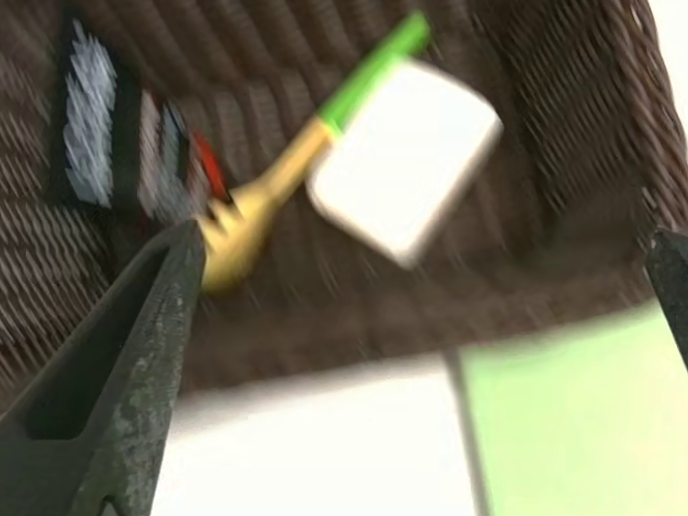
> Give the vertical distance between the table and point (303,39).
It's 0.036 m up.
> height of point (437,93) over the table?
Its height is 0.046 m.
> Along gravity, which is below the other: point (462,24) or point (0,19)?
It's point (462,24).
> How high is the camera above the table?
The camera is at 0.324 m.
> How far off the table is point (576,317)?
It's 0.099 m up.
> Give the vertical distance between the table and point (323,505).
It's 0.000 m up.
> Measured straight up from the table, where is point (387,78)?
Its height is 0.046 m.
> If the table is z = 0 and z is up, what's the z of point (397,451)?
It's 0.000 m up.
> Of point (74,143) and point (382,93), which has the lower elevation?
It's point (382,93).
